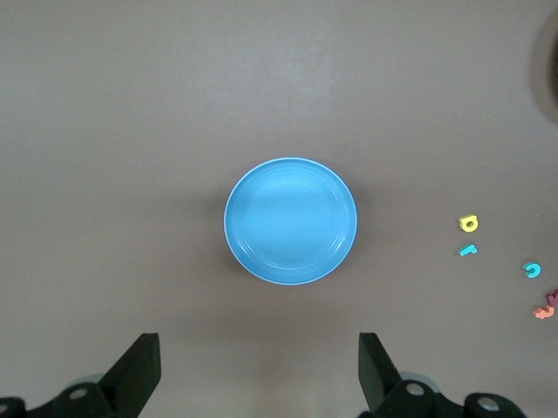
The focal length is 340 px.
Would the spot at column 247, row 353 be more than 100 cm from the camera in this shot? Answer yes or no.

No.

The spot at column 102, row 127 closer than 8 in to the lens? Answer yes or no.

No.

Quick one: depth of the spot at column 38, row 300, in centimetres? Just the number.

55.6

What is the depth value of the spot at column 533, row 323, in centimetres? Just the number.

57.6

